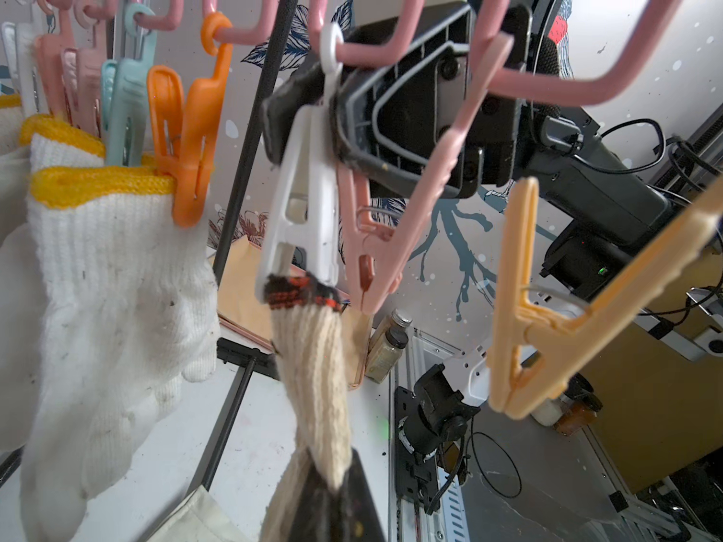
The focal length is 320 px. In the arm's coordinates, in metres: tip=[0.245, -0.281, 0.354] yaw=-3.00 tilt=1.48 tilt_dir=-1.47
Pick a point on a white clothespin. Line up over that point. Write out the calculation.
White clothespin: pixel (301, 199)
Spot straight below the gripper: below the image
Error right in the image ≈ -0.030 m
Error up in the image ≈ 0.041 m
Image right, in the arm's axes = (cos(yaw), sin(yaw)) = (cos(-3.00), sin(-3.00)) = (-0.990, -0.141)
Image up, in the arm's axes = (-sin(yaw), cos(yaw)) = (0.141, -0.990)
Move = error right · image right + error up · image up = -0.030 · (-0.990, -0.141) + 0.041 · (0.141, -0.990) = (0.035, -0.036) m
Goal = tip + move = (0.245, -0.281) + (0.035, -0.036) = (0.280, -0.317) m
Distance to move = √(0.035² + (-0.036)²) = 0.050 m
Already lined up (within 0.02 m)? 0.050 ≥ 0.02, so no
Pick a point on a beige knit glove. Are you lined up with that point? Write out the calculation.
Beige knit glove: pixel (313, 359)
Spot straight below the gripper: below the image
Error right in the image ≈ -0.017 m
Error up in the image ≈ 0.004 m
Image right, in the arm's axes = (cos(yaw), sin(yaw)) = (cos(-3.00), sin(-3.00)) = (-0.990, -0.141)
Image up, in the arm's axes = (-sin(yaw), cos(yaw)) = (0.141, -0.990)
Move = error right · image right + error up · image up = -0.017 · (-0.990, -0.141) + 0.004 · (0.141, -0.990) = (0.017, -0.002) m
Goal = tip + move = (0.245, -0.281) + (0.017, -0.002) = (0.262, -0.283) m
Distance to move = √(0.017² + (-0.002)²) = 0.017 m
Lined up (within 0.02 m)? 0.017 < 0.02, so yes
